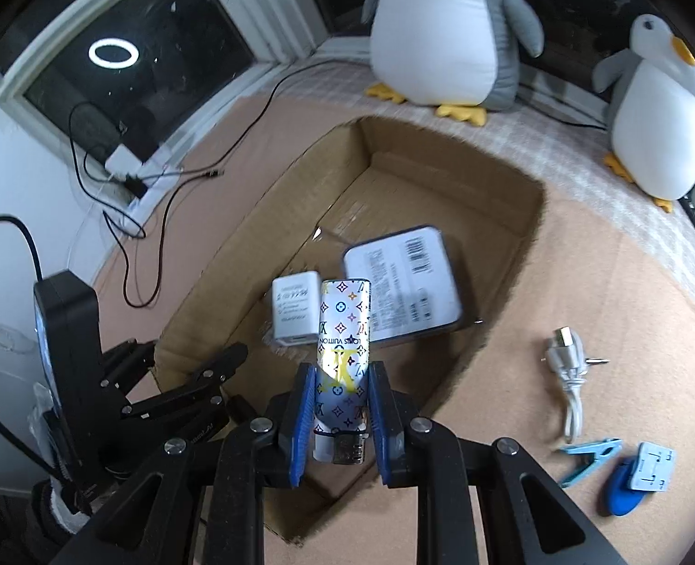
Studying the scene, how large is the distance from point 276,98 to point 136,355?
0.415 metres

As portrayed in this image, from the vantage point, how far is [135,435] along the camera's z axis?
0.343 ft

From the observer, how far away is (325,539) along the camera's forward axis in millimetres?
149

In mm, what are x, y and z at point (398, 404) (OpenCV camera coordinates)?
(17, 40, 87)

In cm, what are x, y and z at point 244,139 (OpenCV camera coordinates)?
(-14.6, -20.8, 35.6)

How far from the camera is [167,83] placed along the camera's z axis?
340 millimetres

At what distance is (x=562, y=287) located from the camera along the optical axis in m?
0.173

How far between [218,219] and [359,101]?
0.234 m

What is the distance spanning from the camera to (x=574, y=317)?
0.163 m

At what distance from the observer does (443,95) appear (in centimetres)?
25.0

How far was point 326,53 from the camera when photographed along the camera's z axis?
16.43 inches

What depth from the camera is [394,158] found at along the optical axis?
233mm

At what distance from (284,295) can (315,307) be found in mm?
26

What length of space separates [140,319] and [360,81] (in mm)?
445

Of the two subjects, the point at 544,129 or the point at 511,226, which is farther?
the point at 544,129

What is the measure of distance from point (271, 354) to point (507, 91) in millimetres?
354

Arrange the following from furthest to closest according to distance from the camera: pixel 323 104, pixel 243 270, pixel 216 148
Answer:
pixel 216 148
pixel 323 104
pixel 243 270

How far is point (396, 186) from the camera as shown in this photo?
239mm

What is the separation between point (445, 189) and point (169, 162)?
0.424 meters

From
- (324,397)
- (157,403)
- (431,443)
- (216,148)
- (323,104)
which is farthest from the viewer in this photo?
(216,148)

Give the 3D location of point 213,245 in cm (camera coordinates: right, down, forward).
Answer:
(-14.6, -4.1, 28.6)

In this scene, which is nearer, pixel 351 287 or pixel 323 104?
pixel 351 287
